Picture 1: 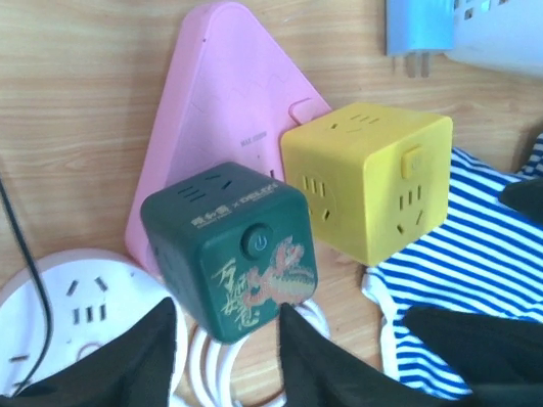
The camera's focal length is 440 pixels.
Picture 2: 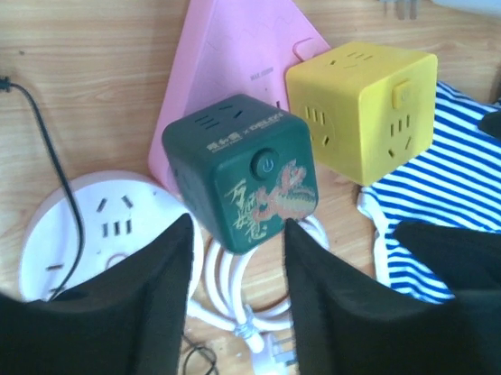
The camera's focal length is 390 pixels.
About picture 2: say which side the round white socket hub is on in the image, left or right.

left

